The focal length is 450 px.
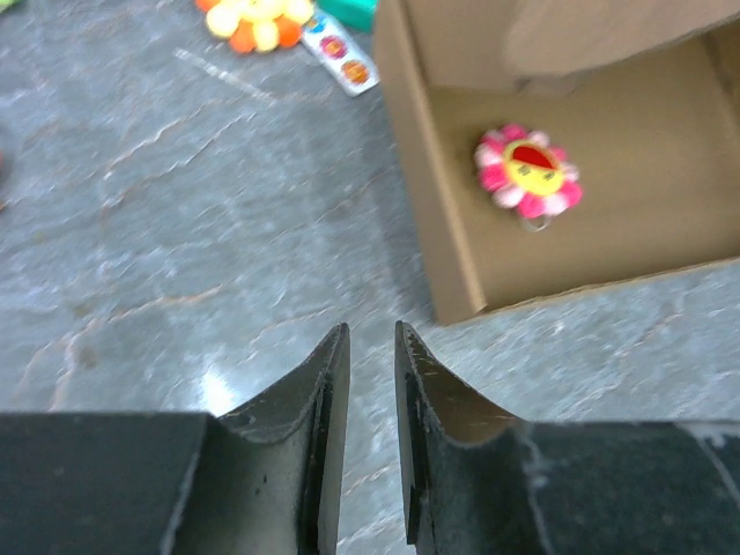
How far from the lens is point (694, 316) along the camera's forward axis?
286 mm

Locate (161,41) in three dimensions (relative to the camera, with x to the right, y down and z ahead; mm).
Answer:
(-130, -143, 270)

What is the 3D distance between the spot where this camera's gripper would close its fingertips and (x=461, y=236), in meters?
0.079

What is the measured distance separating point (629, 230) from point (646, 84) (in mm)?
114

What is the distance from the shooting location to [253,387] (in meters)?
0.238

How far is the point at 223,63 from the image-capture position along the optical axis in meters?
0.273

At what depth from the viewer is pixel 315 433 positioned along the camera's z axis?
0.075 m

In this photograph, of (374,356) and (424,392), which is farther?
(374,356)

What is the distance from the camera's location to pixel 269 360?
9.53 inches

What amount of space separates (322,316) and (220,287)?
5.7 cm

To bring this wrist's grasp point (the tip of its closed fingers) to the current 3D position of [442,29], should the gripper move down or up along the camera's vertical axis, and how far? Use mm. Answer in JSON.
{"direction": "up", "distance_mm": 129}

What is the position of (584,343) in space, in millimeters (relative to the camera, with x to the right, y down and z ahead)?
(125, 39, 271)

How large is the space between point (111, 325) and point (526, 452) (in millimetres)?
251

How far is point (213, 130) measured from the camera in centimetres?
26.4

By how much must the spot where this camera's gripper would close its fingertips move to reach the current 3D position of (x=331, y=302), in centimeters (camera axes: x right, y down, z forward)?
(-2.4, -0.6, 10.4)

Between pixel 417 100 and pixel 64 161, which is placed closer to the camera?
pixel 417 100

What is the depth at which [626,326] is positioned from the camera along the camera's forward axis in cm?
27.7

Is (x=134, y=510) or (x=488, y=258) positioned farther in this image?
(x=488, y=258)

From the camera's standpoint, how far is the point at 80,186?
0.806ft

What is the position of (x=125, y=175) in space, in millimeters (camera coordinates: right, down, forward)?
(-140, -58, 251)

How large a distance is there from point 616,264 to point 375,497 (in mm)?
202

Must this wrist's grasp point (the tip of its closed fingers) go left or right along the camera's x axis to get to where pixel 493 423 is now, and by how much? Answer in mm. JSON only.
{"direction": "right", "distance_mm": 21}

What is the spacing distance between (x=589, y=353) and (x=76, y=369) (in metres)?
0.282

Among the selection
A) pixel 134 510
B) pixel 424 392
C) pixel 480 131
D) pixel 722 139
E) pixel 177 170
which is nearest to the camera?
pixel 134 510

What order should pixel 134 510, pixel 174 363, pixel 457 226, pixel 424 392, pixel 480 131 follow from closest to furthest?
pixel 134 510
pixel 424 392
pixel 457 226
pixel 174 363
pixel 480 131

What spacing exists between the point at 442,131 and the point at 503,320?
12.3 cm

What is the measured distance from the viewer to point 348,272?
25.8 cm
